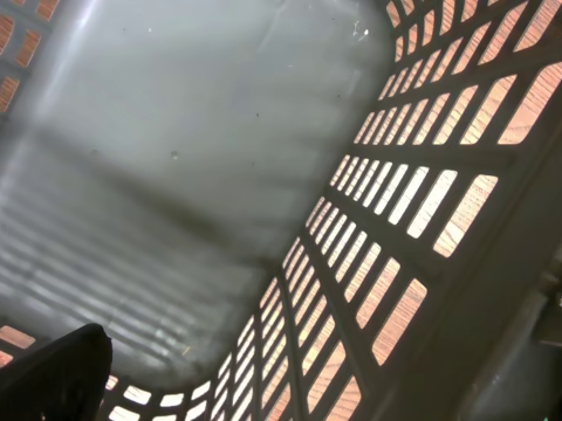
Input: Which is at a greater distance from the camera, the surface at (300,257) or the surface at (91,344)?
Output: The surface at (300,257) is deeper.
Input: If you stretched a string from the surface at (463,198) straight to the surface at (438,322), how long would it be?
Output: approx 40 mm
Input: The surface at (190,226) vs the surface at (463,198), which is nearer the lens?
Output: It's the surface at (463,198).
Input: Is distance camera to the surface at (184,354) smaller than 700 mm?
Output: Yes.
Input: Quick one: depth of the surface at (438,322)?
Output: 92 mm.
